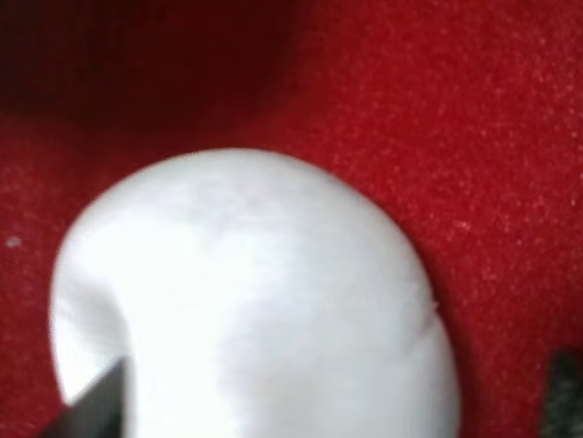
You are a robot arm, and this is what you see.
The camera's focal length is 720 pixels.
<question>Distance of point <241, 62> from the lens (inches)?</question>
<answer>4.8</answer>
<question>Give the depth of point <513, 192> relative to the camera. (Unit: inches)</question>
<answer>5.2</answer>
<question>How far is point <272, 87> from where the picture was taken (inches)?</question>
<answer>4.9</answer>
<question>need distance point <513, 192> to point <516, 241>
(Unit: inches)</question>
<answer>0.4</answer>
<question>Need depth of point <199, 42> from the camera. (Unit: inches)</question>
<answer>4.8</answer>
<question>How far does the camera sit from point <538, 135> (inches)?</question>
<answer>5.1</answer>
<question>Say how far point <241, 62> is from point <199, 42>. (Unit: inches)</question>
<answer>0.3</answer>
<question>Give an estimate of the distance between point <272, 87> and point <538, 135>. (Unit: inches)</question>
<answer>1.9</answer>
